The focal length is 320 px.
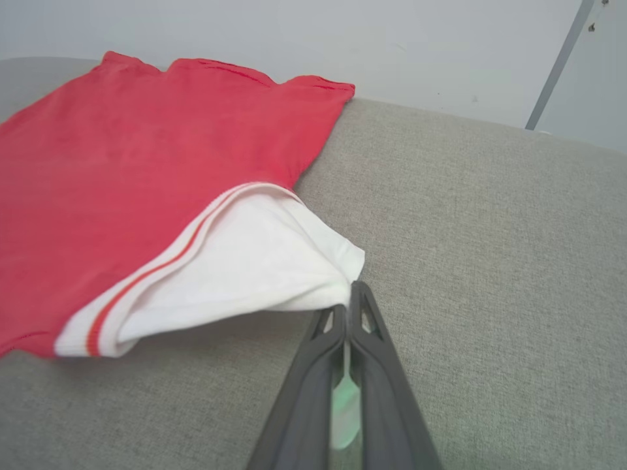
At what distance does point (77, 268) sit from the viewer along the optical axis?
0.692 ft

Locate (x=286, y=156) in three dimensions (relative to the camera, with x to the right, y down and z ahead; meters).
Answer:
(-0.023, -0.070, 0.293)

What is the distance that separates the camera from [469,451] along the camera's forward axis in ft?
0.51

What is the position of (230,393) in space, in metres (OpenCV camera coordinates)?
(-0.044, 0.086, 0.179)

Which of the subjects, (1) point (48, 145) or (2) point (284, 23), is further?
(2) point (284, 23)

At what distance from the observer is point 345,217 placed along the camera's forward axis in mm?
252

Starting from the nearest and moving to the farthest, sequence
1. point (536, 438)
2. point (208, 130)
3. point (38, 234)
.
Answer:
point (536, 438) < point (38, 234) < point (208, 130)

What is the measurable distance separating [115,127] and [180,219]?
170mm

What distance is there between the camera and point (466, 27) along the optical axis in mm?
473

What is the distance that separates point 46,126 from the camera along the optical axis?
33.8 centimetres

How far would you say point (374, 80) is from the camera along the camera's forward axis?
22.78 inches

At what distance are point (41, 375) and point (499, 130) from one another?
0.46 meters

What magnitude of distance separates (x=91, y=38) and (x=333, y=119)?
2.248 feet

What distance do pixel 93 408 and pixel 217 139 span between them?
0.23 m

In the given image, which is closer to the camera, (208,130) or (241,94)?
(208,130)

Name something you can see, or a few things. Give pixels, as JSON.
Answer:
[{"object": "white panel", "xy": [253, 267]}]

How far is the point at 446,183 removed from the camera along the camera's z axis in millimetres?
283

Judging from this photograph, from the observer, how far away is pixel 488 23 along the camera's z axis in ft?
1.51
